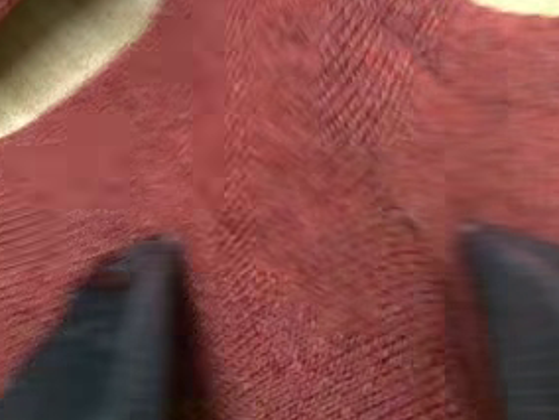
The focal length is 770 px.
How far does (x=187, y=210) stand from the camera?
0.316 feet

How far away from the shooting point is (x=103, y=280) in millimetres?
87

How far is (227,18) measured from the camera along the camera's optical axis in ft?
0.332

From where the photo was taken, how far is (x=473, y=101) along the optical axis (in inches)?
4.10

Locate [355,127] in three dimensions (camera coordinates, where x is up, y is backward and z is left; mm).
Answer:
(10, -97, -9)

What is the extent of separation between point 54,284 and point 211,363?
2.2cm

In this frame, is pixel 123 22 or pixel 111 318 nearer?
pixel 111 318

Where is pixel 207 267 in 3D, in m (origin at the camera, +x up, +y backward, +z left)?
(-0.007, -0.093, 0.009)

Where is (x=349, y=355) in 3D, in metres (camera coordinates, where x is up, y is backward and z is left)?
(-0.016, -0.088, -0.008)

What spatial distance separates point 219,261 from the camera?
0.093 metres

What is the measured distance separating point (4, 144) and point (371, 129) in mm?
49

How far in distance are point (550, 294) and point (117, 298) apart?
4.5 centimetres

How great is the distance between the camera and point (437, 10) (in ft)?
0.352

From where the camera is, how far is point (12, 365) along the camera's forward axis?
9.0 centimetres

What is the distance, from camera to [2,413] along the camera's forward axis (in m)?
0.068

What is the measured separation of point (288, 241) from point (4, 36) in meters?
0.061

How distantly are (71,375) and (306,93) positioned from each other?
0.045 m

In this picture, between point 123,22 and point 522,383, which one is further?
point 123,22

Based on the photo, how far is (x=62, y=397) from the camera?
6.9cm
